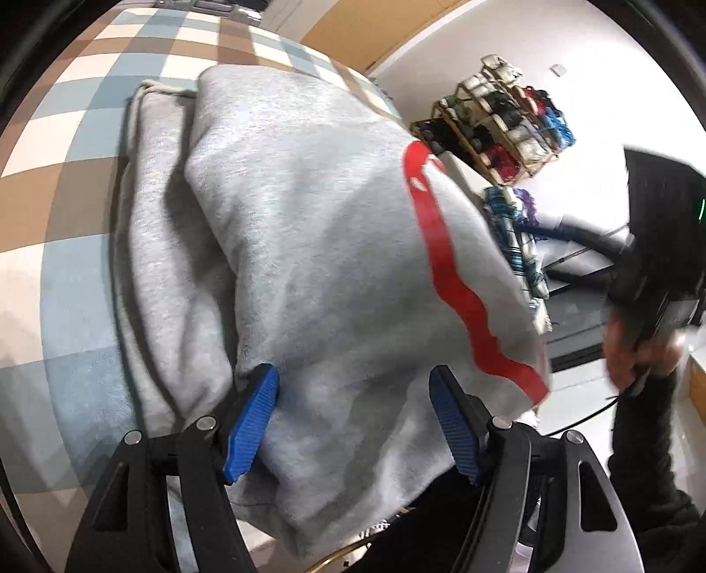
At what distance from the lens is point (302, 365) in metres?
0.147

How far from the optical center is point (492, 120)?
1.003 metres

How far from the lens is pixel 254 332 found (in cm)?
13.6

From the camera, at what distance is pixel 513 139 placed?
0.979 meters

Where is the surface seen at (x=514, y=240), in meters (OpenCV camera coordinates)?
(0.299, -0.107, 0.430)

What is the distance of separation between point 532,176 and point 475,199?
1002 millimetres

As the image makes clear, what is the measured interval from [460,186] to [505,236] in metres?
0.138

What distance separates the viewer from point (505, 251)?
1.463ft

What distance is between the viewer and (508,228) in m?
0.432

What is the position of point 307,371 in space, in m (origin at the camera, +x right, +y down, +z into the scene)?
(-0.025, 0.040, 0.146)

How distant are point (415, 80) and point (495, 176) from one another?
1.002m

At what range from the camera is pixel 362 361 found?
15.3 cm

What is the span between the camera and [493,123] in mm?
1018

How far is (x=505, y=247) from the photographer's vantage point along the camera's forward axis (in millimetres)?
443

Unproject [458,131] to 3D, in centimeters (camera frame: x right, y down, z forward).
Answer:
(56.5, -89.4, 117.2)
